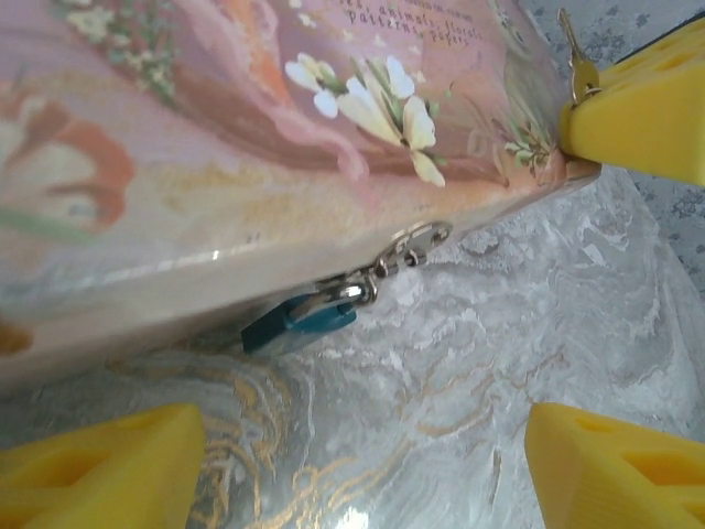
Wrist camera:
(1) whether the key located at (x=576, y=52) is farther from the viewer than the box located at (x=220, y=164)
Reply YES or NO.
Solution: YES.
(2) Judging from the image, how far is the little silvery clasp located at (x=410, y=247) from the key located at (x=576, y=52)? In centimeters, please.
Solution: ~8.7 centimetres.
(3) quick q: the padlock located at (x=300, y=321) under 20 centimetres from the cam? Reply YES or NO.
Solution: YES.
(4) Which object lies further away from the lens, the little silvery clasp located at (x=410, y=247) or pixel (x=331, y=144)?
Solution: The little silvery clasp located at (x=410, y=247).
